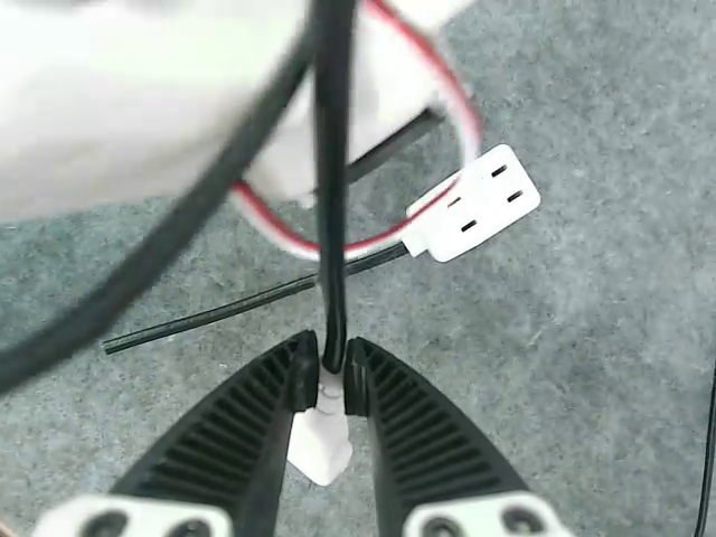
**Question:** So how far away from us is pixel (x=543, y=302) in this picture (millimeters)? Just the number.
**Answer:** 228

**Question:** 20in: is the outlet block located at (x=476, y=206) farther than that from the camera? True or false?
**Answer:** false

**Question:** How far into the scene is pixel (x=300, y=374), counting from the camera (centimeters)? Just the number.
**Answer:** 11.2

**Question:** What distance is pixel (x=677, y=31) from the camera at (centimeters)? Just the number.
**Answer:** 22.8

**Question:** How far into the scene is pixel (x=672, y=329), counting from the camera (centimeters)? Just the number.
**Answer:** 23.3

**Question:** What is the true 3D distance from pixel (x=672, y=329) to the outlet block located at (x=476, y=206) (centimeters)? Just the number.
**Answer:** 11.4

